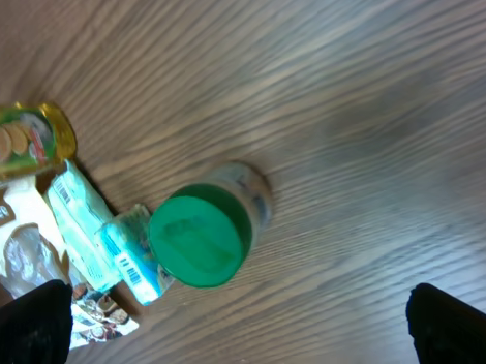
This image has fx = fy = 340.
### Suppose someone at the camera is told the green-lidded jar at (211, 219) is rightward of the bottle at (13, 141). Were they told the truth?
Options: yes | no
yes

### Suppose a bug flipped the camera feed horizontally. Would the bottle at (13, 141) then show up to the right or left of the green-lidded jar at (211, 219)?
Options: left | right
right

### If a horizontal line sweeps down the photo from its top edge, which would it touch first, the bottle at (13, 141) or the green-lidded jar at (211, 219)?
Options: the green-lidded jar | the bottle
the bottle

